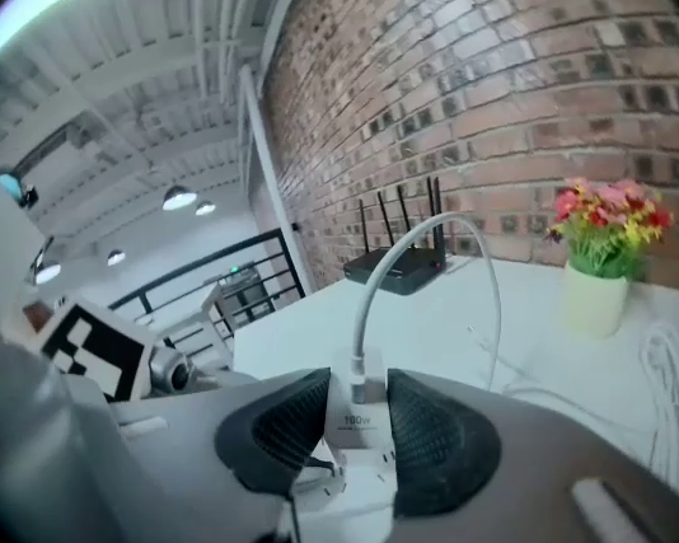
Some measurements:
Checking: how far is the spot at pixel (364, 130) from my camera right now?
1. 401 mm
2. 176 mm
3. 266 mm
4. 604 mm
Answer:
4
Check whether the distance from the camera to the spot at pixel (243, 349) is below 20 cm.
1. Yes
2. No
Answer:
2
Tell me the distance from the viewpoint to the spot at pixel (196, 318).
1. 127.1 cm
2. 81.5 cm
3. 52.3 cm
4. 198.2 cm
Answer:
2
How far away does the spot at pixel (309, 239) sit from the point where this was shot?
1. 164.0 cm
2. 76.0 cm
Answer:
1
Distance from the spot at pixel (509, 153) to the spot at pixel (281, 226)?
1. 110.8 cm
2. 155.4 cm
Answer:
2
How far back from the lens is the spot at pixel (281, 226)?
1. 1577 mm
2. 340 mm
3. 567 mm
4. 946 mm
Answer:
1
